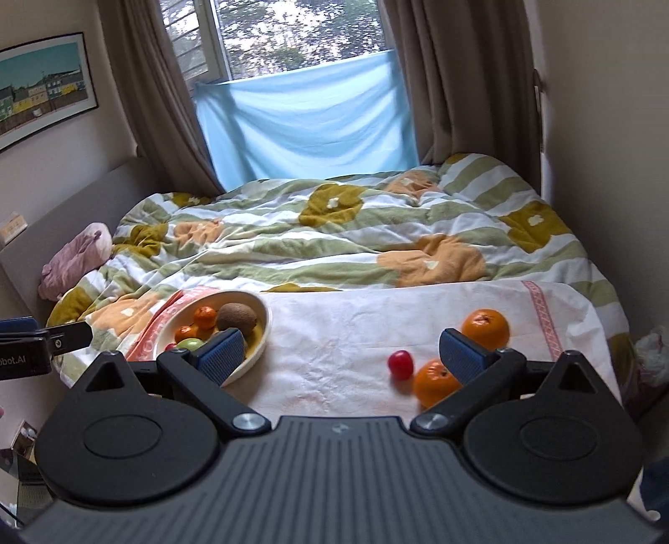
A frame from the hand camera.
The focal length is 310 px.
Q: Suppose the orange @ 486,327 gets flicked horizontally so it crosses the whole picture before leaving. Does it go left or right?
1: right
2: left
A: 2: left
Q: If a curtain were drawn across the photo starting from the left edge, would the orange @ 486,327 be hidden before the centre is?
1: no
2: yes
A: 1: no
